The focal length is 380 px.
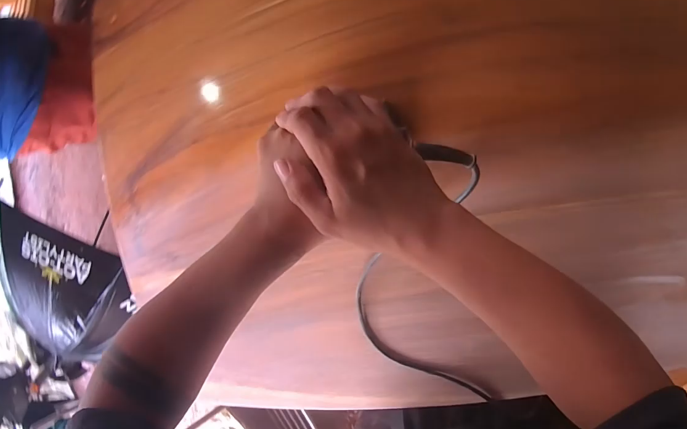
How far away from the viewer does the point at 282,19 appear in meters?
0.414

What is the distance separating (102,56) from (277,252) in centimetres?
54.9

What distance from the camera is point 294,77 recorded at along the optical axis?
1.410 feet

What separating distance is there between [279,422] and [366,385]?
3.428ft

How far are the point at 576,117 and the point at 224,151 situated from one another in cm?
42.2

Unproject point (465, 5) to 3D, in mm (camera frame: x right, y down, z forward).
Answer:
(122, -231, 350)

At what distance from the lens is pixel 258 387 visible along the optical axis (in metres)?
0.510

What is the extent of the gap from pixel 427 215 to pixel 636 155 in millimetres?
281

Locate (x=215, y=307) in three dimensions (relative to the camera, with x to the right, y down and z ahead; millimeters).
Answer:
(-90, 62, 246)

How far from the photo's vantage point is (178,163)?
49.7cm

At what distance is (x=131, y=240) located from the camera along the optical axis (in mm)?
544

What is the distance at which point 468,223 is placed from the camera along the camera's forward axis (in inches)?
9.65

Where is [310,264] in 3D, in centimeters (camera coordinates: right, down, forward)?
(-4.1, 6.1, 46.6)

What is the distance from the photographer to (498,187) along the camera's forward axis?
1.249ft

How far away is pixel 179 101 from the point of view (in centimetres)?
48.0

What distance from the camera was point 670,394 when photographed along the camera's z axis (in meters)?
0.160
